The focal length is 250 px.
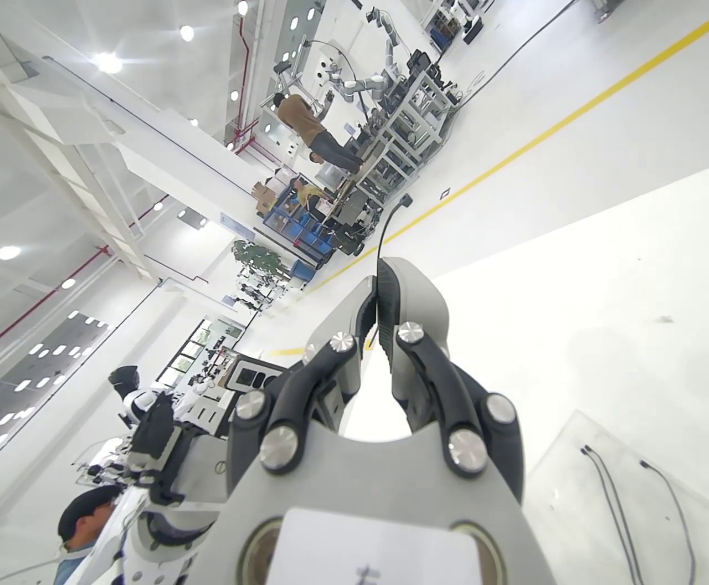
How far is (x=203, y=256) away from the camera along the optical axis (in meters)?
6.229

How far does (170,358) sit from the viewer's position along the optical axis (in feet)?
17.704

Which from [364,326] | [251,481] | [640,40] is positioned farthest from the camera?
[640,40]

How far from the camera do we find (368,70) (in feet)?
14.382

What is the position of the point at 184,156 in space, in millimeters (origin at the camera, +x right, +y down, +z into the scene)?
(-3374, -2064, 4352)

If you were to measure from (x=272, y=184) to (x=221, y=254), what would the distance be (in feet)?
9.510

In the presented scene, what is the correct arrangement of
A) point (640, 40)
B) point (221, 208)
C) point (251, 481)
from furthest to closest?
point (221, 208)
point (640, 40)
point (251, 481)

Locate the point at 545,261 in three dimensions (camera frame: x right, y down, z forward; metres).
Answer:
(0.265, -0.018, 0.383)

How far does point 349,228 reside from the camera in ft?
12.915

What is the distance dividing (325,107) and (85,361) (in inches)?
258.40

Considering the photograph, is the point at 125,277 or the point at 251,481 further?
the point at 125,277

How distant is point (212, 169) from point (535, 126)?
504.5cm

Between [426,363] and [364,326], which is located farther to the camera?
[364,326]

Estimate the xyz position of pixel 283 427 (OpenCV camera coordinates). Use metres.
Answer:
(-0.023, 0.038, 0.061)

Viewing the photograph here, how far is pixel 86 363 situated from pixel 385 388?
7228 mm

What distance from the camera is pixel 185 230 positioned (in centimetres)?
613.8

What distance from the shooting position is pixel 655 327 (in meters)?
0.243

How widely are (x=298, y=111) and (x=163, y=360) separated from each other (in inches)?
230.31

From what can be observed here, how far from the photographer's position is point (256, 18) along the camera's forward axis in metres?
4.899

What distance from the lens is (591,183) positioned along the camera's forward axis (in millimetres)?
1237

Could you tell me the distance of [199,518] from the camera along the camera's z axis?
0.193 meters

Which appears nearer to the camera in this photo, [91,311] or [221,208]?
[221,208]

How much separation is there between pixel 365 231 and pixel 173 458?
3.811 m
